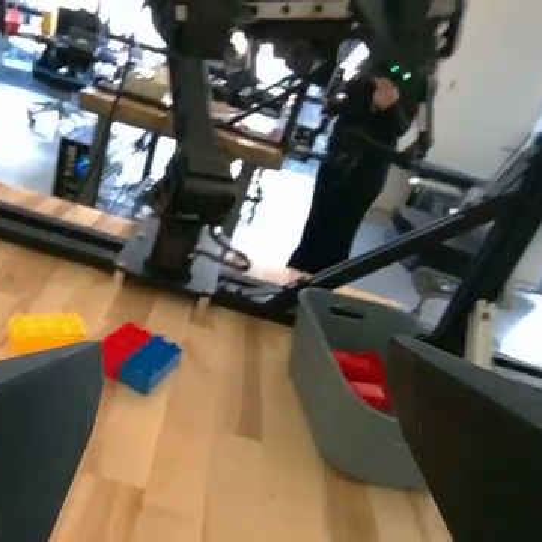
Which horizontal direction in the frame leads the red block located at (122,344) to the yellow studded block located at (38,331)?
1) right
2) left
2
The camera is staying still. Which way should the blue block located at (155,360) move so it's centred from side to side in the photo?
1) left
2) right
2
